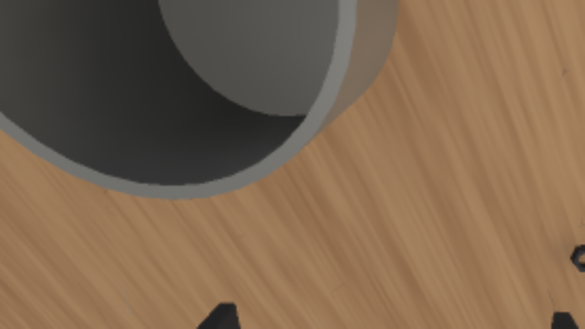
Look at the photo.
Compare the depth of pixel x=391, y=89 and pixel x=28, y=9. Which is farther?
pixel x=391, y=89
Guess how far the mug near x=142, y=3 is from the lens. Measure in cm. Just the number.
17.0
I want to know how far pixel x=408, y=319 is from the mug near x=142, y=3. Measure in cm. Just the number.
14.6
